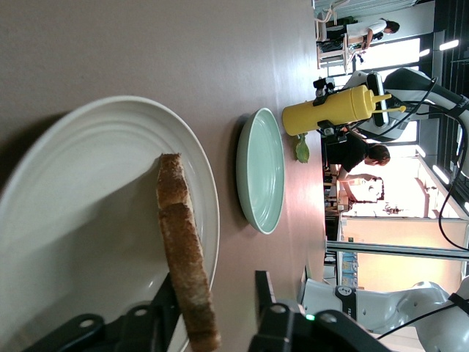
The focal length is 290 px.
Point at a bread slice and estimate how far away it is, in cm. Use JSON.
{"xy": [183, 247], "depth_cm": 13.4}
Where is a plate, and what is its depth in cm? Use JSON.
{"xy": [82, 251], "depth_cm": 16.9}
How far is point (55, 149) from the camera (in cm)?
14.9
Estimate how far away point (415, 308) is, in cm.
75.2
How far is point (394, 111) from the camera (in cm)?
63.0
